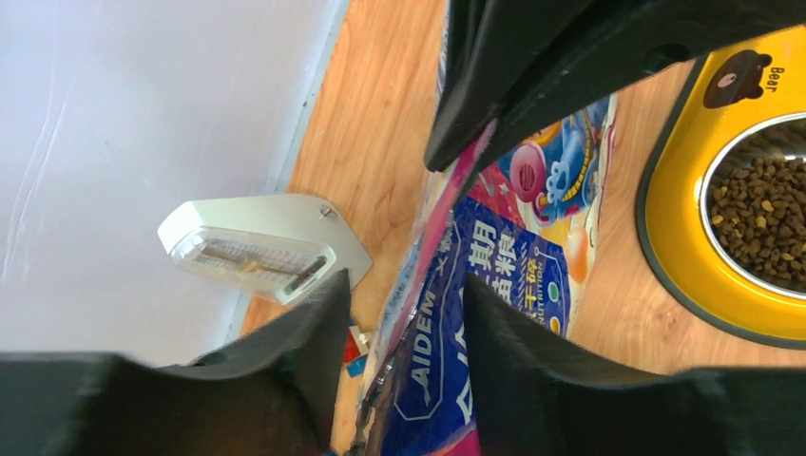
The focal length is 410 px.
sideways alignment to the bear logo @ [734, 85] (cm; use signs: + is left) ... -26.0
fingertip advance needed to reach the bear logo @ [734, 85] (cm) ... 21.7
